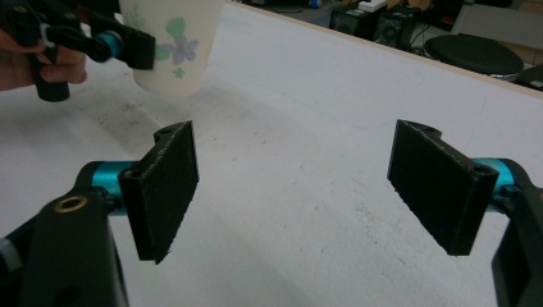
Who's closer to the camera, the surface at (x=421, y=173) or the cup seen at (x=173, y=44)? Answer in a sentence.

Between the surface at (x=421, y=173) and the cup seen at (x=173, y=44), the lens is nearest to the surface at (x=421, y=173).

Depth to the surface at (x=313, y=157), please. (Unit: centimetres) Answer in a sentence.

From the lens, the surface at (x=313, y=157) is about 23.9 cm away.

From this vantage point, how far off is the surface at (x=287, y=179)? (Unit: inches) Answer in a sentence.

Looking through the camera, the surface at (x=287, y=179) is about 8.6 in away.

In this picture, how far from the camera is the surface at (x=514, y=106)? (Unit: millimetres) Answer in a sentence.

The estimated depth of the surface at (x=514, y=106) from the camera is 308 mm.

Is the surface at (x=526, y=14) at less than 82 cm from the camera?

No

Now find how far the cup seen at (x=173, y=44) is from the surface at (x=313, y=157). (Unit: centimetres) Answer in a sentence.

The segment joining the surface at (x=313, y=157) and the cup seen at (x=173, y=44) has a length of 13.8 cm.

